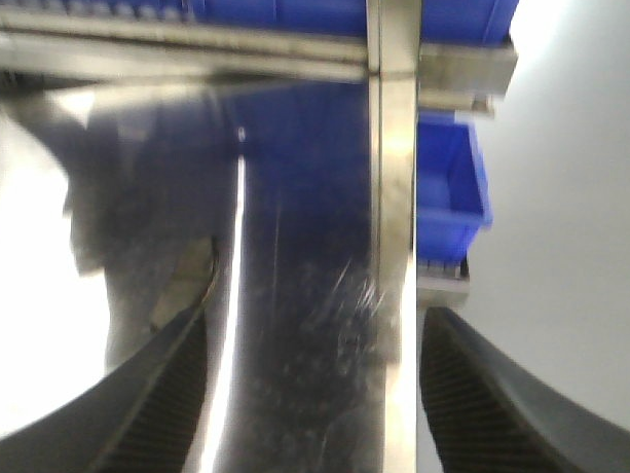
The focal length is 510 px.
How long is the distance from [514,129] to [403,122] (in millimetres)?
1346

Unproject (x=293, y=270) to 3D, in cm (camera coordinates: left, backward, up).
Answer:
(1.9, -45.0, -3.0)

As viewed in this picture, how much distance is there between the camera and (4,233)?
513 mm

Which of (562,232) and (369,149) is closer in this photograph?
(369,149)

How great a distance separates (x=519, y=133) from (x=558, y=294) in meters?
0.659

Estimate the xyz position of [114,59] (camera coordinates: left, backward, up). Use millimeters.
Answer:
(272, -689, 242)

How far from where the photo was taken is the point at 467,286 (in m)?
1.097

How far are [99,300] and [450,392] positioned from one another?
1.339 ft

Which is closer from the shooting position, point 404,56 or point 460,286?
point 404,56

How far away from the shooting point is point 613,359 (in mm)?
1205

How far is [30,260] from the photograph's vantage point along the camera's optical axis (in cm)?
48.6

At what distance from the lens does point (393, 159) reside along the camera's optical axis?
21.14 inches

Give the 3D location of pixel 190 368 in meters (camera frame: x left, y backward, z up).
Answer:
(0.025, -0.104, -0.027)

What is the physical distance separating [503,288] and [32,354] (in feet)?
3.875

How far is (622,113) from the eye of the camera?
5.825 feet

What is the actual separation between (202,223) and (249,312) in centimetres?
11.9

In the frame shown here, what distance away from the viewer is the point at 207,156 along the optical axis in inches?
22.47

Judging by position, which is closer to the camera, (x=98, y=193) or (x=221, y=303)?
(x=221, y=303)

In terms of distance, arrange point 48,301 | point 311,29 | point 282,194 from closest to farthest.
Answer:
point 48,301
point 282,194
point 311,29

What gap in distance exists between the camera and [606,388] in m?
1.165

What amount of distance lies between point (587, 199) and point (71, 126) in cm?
142.7

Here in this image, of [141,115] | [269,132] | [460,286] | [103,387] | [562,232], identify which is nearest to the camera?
[103,387]

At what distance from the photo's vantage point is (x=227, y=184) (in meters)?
0.535
